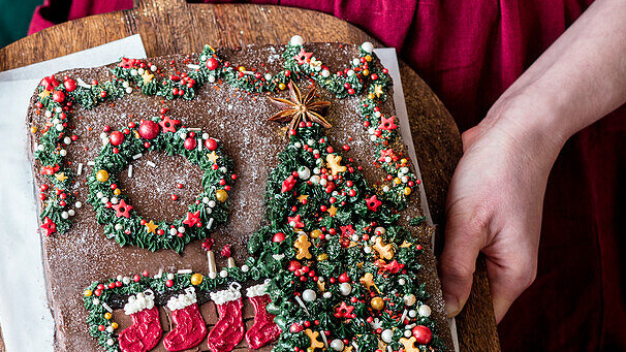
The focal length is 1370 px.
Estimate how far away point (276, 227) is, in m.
0.893
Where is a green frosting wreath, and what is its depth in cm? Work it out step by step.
Position in the image: (173, 146)
Edges: (87, 190), (233, 177)
Size in pixels = sqrt((233 - 87)^2 + (190 - 177)^2) = 147 px
True size ≈ 9.7 cm
Depth = focal length * true size / size in pixels = 1370 * 9.7 / 147 = 90.4 cm
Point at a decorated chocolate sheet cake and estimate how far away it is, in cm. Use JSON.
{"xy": [248, 307], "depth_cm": 87.8}
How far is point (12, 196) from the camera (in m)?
0.936
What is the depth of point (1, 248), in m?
0.922
